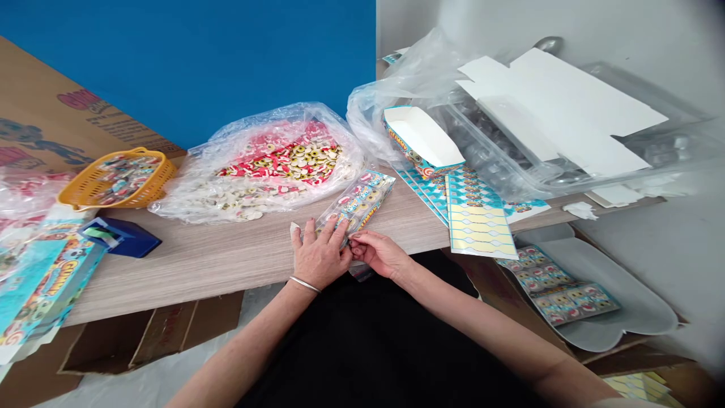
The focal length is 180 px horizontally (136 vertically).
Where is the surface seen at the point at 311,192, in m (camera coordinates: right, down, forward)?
(-0.112, -0.035, 0.438)

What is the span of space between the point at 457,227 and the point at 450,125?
376 mm

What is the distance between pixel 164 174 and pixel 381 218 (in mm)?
606

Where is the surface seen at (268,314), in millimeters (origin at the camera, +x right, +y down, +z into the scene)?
(-131, 218, 260)

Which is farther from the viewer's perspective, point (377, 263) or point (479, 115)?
point (479, 115)

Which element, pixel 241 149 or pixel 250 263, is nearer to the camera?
pixel 250 263

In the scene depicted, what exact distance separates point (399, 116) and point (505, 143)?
11.55 inches

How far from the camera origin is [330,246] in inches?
12.40

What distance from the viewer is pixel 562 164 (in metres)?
0.339

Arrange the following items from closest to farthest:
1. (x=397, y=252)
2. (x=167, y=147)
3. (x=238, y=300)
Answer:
(x=397, y=252), (x=167, y=147), (x=238, y=300)

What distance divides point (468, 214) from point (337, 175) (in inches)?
13.26

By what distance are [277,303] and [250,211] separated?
0.298 meters

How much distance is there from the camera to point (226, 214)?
459mm

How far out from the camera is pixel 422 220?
16.39 inches

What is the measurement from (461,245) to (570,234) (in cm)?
49.2

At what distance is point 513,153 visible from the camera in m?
0.390

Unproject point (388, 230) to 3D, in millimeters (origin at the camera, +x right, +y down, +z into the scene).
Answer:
(74, 84, 410)

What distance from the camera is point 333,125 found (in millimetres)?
441

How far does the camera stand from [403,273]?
29.6 cm

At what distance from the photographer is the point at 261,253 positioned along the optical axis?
1.341ft

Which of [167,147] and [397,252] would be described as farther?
[167,147]

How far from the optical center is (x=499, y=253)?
1.157ft

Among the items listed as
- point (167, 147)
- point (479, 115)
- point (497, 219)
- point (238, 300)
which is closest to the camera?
point (497, 219)
